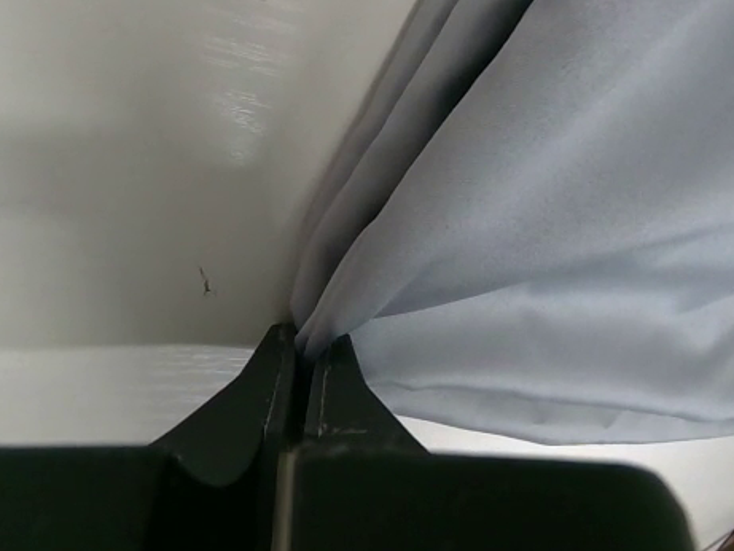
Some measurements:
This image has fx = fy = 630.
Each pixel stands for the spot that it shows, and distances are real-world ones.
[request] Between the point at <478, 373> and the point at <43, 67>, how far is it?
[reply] roughly 13.5 cm
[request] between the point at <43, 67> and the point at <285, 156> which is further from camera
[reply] The point at <285, 156>, it's more distant.
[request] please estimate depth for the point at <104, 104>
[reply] Around 9.8 cm.
